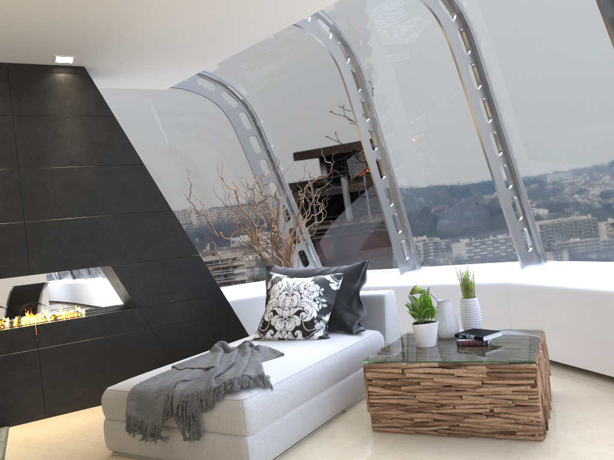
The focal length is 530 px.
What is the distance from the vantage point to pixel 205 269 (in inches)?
196

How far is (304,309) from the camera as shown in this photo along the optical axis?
395 centimetres

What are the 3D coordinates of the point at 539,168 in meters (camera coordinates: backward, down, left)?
(-4.35, -0.51, -1.90)

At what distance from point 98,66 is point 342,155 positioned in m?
2.54

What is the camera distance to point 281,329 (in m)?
3.97

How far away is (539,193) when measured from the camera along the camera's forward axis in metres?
4.46

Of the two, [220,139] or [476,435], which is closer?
[476,435]

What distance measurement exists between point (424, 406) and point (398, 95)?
10.1 ft

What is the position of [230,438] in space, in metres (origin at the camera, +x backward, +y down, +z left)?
(-2.74, 1.08, 0.39)

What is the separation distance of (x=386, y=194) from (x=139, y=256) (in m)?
2.54

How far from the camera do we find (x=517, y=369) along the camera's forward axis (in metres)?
2.79

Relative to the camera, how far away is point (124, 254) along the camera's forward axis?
4647 millimetres

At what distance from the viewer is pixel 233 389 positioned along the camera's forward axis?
9.12 feet

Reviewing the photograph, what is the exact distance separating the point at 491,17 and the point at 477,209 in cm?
170

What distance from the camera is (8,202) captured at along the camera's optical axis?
4.26m

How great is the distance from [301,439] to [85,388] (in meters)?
2.23

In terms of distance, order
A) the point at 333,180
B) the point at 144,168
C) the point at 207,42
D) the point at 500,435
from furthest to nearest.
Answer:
1. the point at 333,180
2. the point at 144,168
3. the point at 207,42
4. the point at 500,435

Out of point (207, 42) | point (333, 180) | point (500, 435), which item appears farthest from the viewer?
point (333, 180)

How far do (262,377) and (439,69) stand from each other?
322 centimetres

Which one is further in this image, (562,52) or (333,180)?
(333,180)

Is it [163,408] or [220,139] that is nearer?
[163,408]

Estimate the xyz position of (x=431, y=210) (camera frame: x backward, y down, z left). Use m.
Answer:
(-5.30, -0.19, -1.24)

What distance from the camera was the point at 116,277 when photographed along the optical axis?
4711 millimetres
